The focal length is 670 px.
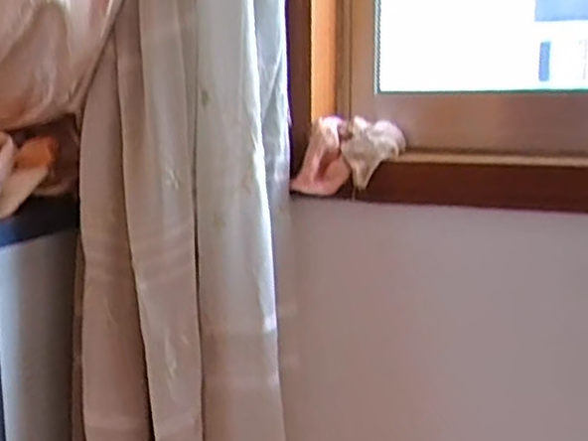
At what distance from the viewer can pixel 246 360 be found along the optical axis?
2.487ft

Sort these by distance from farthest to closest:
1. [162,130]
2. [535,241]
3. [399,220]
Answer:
[399,220], [535,241], [162,130]

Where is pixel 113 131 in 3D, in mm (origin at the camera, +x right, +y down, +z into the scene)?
(-203, -100, 753)

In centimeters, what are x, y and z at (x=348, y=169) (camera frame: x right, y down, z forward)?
(6.6, -6.2, 81.6)

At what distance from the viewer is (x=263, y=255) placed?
74.4 centimetres

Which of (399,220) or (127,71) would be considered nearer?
(127,71)

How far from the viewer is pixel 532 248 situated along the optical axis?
0.82 meters

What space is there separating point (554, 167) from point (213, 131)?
1.289 feet

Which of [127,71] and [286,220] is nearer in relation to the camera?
[127,71]

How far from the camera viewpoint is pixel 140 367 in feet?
2.54

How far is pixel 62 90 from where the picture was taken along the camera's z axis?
0.76 metres

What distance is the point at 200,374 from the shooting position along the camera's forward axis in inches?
30.73

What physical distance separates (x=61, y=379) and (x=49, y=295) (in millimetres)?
118

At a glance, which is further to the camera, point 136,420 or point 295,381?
point 295,381

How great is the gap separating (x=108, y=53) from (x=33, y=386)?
1.325 feet

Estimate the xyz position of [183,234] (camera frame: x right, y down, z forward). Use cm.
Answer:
(-12.4, 1.6, 75.1)

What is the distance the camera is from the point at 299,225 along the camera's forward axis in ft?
2.77

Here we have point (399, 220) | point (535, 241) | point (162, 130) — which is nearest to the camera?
point (162, 130)

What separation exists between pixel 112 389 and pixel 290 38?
1.545 ft

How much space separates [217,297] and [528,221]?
37.4 cm

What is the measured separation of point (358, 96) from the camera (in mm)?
931

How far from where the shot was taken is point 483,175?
787 mm

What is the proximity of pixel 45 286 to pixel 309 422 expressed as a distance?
387mm
